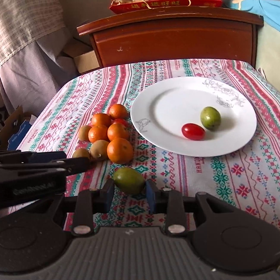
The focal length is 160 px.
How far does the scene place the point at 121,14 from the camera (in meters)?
0.29

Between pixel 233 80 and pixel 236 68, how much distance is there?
8.0 centimetres

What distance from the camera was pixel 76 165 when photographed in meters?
0.17

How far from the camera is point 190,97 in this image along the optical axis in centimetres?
27.1

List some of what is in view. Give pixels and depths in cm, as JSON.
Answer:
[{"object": "green fruit", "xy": [210, 118], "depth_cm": 19.5}, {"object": "white plate", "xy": [165, 107], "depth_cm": 26.3}, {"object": "red tomato", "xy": [193, 131], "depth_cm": 19.3}]

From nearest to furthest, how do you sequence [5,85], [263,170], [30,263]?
[30,263]
[263,170]
[5,85]

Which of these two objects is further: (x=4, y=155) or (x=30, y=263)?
(x=4, y=155)

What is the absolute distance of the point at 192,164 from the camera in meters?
0.18

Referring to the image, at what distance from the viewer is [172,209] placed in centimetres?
7.4

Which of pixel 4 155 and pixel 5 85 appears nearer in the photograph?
pixel 4 155

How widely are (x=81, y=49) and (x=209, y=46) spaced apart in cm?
57.6

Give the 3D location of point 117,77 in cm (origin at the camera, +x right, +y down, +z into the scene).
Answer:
(-5.7, -16.3, 39.0)

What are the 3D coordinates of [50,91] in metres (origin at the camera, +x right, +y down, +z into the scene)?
(-0.337, -0.188, 0.522)

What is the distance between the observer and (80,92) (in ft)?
1.28

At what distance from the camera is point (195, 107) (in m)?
0.25

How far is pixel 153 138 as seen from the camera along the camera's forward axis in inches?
8.08

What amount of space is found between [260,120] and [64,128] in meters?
0.35

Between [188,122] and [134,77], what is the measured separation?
0.21 m
